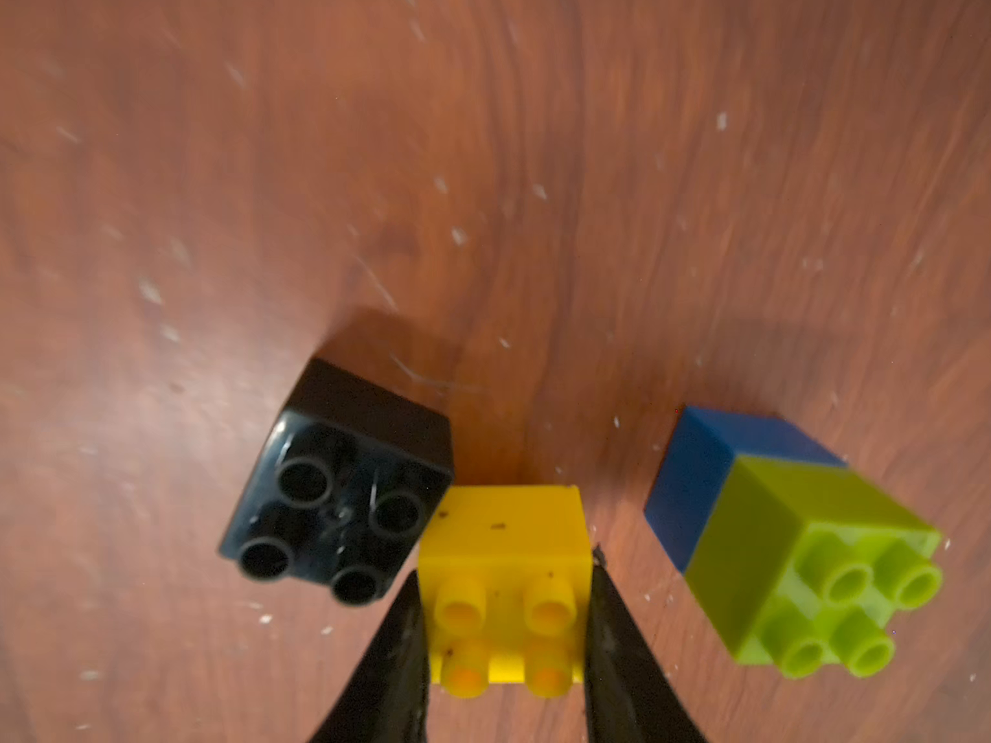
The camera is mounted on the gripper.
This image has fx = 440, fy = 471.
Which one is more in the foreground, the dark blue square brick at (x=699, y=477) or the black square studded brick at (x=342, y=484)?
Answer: the black square studded brick
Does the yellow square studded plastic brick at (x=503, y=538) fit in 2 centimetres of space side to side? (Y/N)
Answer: N
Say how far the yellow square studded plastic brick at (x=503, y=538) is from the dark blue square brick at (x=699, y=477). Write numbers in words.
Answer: five centimetres
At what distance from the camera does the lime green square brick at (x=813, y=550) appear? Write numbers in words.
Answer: eight centimetres
